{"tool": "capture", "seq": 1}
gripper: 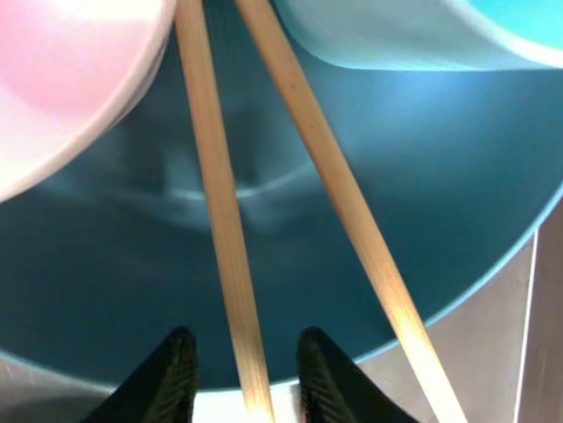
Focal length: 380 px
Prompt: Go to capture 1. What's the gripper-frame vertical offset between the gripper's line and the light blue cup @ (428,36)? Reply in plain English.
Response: For the arm to point straight at the light blue cup @ (428,36), its up/down shift in the gripper's own frame is 0.071 m up.

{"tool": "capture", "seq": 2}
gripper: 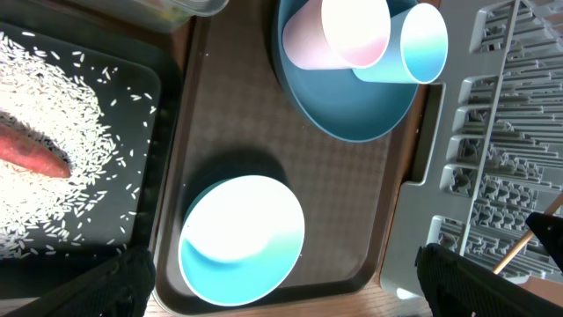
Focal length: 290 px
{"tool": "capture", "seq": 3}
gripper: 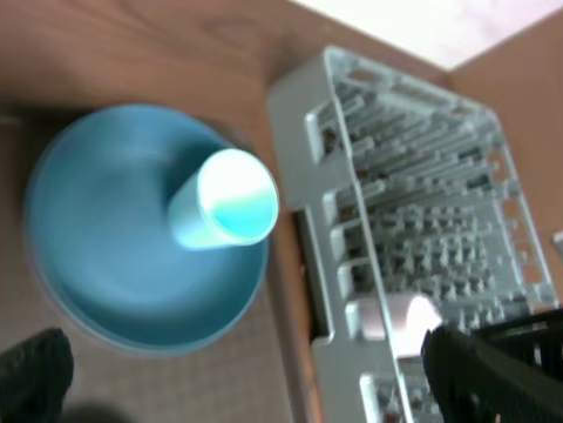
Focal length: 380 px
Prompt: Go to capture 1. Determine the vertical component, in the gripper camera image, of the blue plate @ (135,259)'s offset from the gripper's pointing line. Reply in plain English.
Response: To bring the jaws onto the blue plate @ (135,259) vertically in the wrist view, the gripper should travel 0.005 m up.

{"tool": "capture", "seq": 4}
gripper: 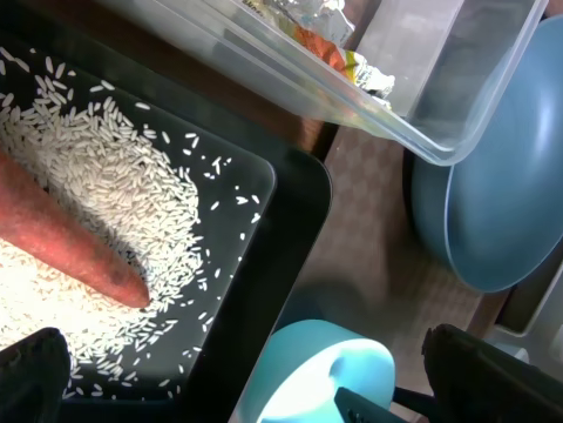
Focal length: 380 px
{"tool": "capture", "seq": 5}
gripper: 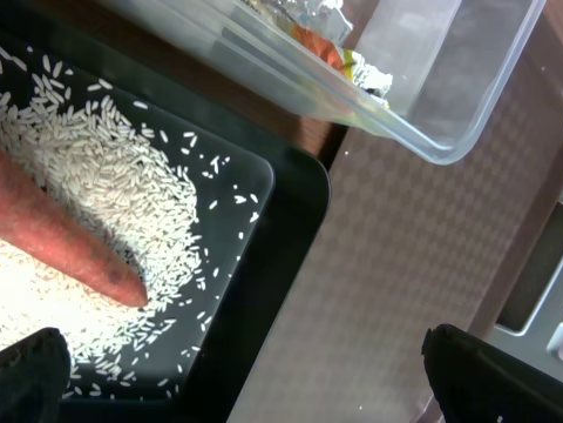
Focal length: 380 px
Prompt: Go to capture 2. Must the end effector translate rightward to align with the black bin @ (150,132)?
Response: no

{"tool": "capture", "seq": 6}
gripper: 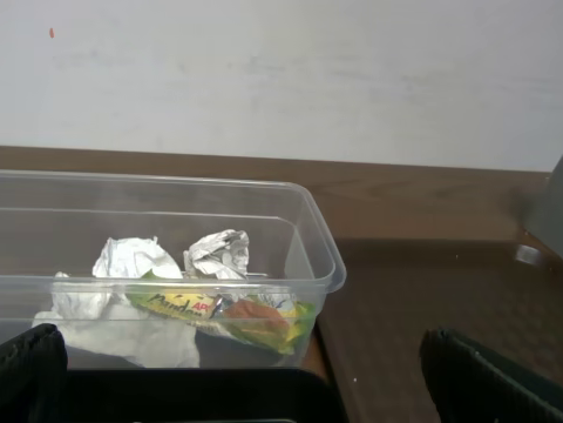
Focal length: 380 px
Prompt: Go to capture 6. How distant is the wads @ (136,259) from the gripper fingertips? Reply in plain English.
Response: Distance from the claw tips to the wads @ (136,259) is estimated at 0.235 m.

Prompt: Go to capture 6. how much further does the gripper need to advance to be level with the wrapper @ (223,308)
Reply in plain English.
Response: The wrapper @ (223,308) lies ahead of the gripper tips, along the gripper axis, by 0.114 m.

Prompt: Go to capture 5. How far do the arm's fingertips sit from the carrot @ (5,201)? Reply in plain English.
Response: The carrot @ (5,201) is located 0.107 m from the end effector's fingertips.

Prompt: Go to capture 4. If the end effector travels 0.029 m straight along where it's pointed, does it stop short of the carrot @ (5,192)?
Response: yes

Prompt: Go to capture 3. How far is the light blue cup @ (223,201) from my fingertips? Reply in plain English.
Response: Straight-line range from the fingertips to the light blue cup @ (223,201): 0.263 m.

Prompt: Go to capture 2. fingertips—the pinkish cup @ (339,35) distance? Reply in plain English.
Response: The Euclidean distance from the gripper fingertips to the pinkish cup @ (339,35) is 0.234 m.

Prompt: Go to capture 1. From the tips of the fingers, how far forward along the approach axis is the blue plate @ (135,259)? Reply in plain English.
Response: Measured along the approach axis, the fingertips are short of the blue plate @ (135,259) by 0.032 m.

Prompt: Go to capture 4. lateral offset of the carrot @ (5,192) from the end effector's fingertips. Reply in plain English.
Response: The left-right offset of the carrot @ (5,192) with respect to the end effector is 0.089 m to the left.

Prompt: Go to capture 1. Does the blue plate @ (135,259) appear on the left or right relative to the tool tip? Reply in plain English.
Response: Relative to the end effector, the blue plate @ (135,259) falls on the left.

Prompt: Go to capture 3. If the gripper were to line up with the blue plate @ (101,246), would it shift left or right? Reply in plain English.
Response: To line up with the blue plate @ (101,246), the gripper must shift left.

